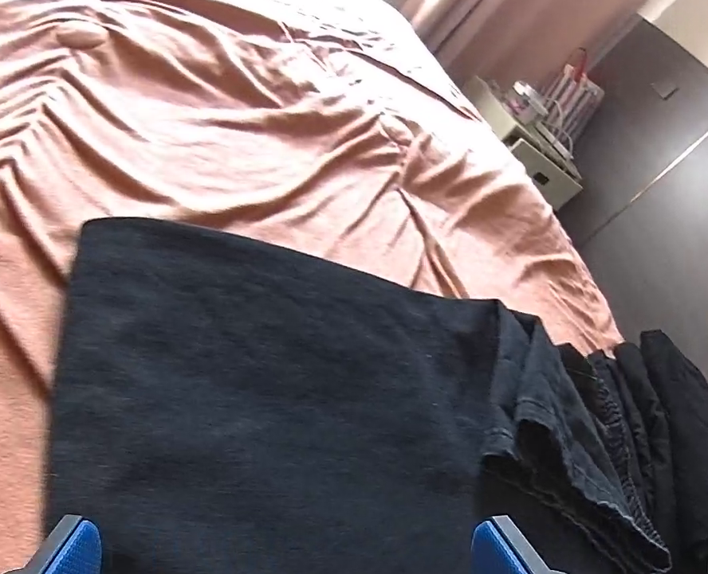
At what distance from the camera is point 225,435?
0.213 metres

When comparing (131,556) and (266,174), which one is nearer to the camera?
(131,556)

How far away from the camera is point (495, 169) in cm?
69.9

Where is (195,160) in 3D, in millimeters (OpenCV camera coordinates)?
(-124, -107, 375)

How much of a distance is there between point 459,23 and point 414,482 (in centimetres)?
160.2

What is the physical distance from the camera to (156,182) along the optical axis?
0.324m

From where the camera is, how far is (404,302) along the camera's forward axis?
0.348 m

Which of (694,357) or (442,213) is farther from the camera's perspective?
(694,357)

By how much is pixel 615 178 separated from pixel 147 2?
159.8 cm

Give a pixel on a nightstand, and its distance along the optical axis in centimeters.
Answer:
(542, 147), 153.0 centimeters

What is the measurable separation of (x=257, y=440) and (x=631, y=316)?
1.570 m

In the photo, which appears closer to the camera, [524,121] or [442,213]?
[442,213]

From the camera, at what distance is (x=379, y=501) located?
0.235m

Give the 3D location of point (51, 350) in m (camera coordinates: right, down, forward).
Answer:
(-0.148, 0.027, 0.206)

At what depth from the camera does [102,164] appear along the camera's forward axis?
0.308 metres

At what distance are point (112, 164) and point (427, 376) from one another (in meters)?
0.259

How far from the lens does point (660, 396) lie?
0.499 metres

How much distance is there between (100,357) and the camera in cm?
20.3
